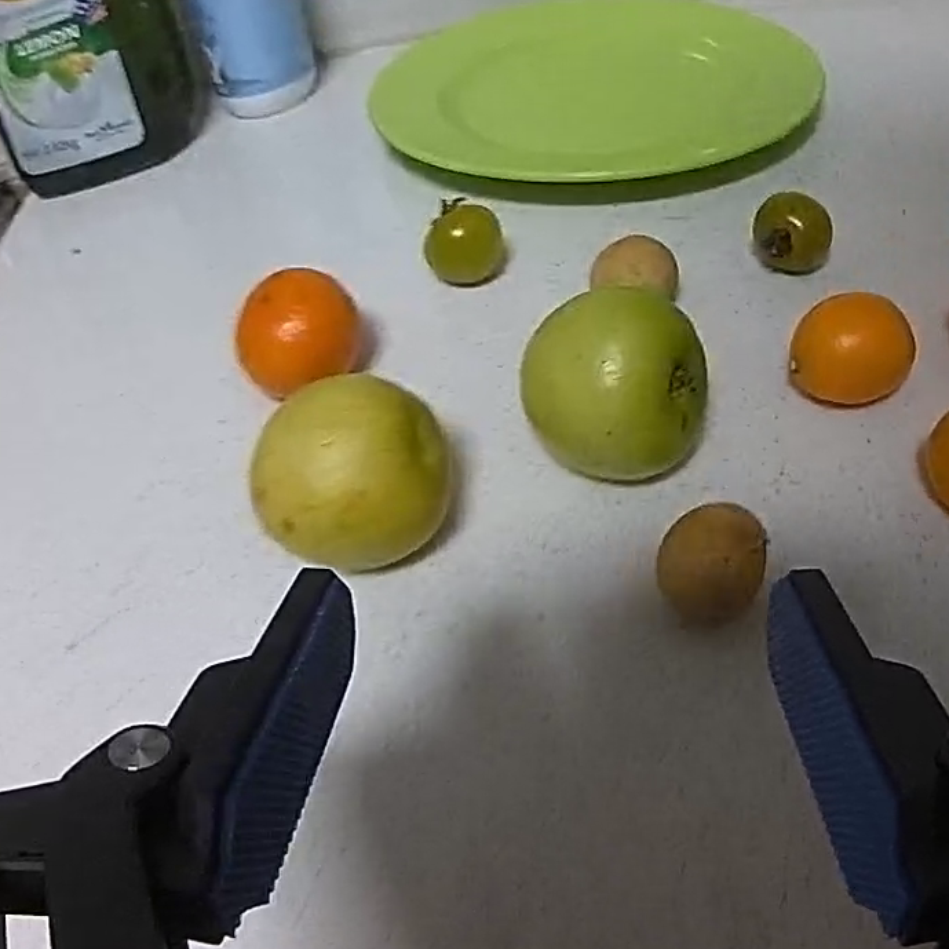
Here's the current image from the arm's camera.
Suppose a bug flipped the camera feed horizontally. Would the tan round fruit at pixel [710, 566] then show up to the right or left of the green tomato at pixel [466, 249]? left
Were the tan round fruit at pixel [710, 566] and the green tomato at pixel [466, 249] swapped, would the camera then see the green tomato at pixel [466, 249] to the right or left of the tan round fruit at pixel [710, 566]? right
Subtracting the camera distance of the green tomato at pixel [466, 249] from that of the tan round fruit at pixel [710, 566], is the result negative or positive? negative
